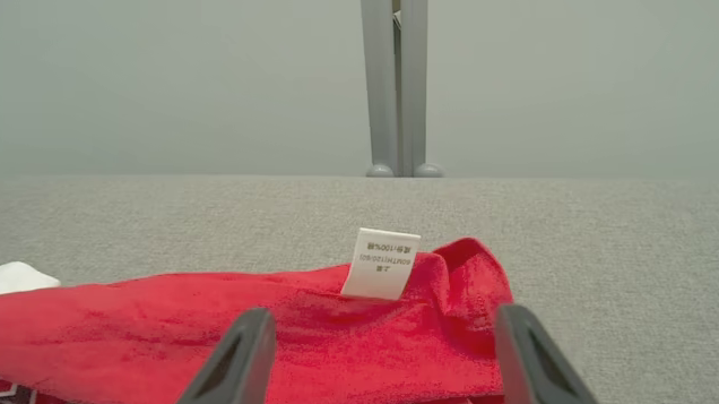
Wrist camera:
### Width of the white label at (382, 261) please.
Roughly 25 mm.

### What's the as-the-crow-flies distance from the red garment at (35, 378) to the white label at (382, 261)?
Approximately 153 mm.

